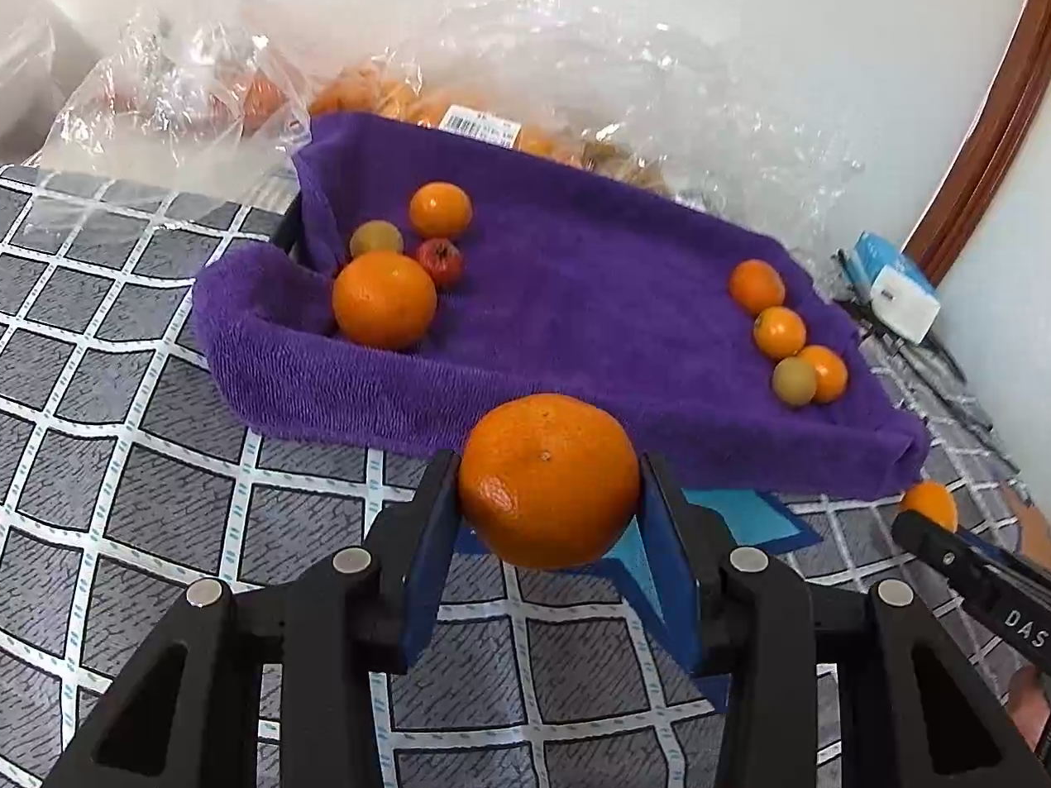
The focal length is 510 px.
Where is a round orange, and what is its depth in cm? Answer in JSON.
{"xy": [439, 209], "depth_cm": 24.3}
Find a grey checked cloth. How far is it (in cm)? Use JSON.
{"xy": [522, 699], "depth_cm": 11.2}
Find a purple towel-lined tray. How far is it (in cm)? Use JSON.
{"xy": [590, 292], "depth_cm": 27.5}
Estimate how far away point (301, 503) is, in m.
0.14
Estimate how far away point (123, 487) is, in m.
0.11
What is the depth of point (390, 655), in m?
0.06
